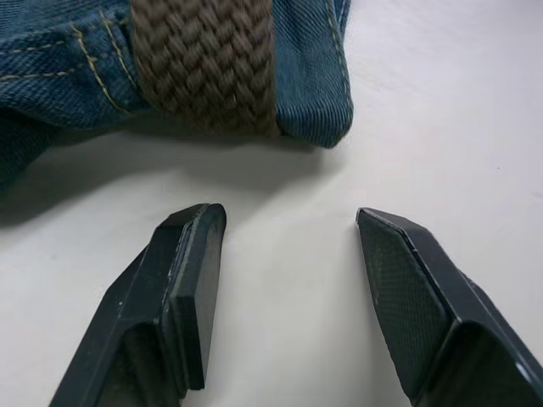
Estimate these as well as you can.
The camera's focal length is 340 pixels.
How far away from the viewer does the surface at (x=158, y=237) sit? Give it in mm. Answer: Maybe 70mm.
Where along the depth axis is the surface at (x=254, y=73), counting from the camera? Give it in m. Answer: 0.082m or so.
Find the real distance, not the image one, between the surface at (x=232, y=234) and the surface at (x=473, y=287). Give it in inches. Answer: They're about 2.5in apart.
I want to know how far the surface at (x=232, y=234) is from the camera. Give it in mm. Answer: About 101mm.
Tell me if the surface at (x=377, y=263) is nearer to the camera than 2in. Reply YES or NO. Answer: NO
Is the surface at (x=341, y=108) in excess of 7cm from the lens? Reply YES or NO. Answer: YES
